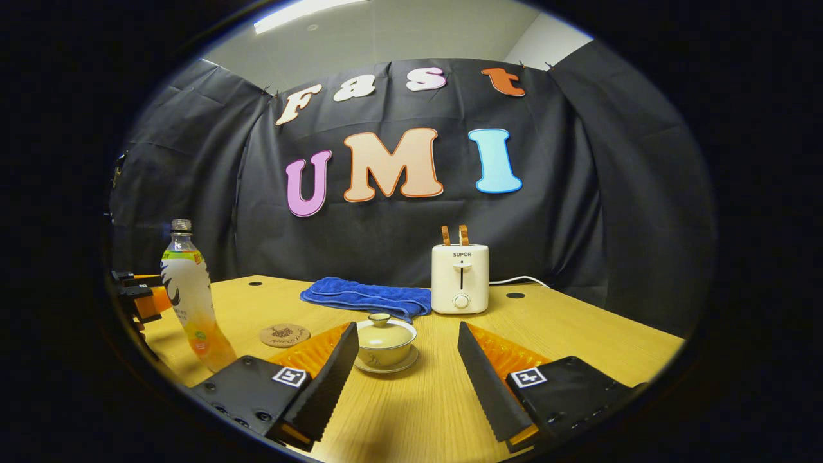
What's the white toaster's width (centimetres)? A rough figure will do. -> 12
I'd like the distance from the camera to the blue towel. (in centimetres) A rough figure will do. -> 44
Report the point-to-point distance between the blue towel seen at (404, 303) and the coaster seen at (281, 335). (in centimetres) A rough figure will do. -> 27
